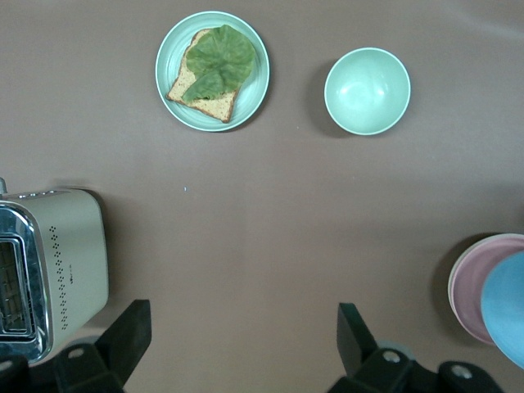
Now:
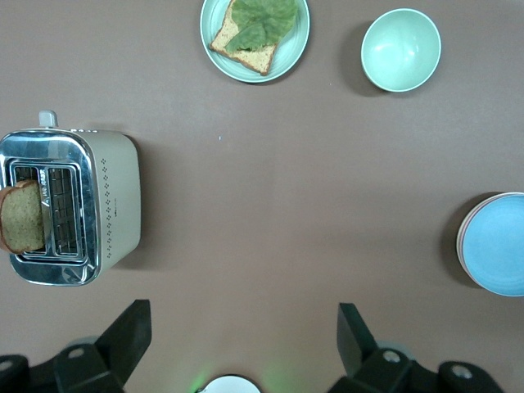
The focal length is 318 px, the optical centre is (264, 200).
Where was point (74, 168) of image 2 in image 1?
[17, 241]
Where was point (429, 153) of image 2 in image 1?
[410, 195]
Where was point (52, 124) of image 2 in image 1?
[2, 191]
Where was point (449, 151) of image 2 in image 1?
[431, 191]
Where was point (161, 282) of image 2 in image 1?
hidden
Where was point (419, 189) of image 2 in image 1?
[402, 234]
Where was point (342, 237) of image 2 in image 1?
[322, 287]
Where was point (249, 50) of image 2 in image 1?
[207, 99]
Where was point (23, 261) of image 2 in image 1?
out of view
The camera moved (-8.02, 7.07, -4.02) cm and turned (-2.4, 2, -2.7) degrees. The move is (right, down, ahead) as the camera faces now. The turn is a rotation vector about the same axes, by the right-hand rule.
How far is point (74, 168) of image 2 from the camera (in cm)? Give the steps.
In image 1: (17, 241)
Lens distortion: small
Corrected for the turn = (17, 241) rotated by (2.4, -2, 2.7) degrees = (-2, 216)
Shift in x = -2 − 74 = -76 px
Pixels from centre = -2 − 264 = -266 px
Depth = (focal length × move right − pixels from centre × move ahead) / shift = (318 × (-8.02) − (-266) × (-4.02)) / (-76) = (-2550.36 − 1069.32) / (-76) = -3619.68 / (-76) = 47.6 cm
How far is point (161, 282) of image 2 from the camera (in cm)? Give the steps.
In image 1: hidden, so can't triangulate
Depth by eye ≈ 68.9 cm
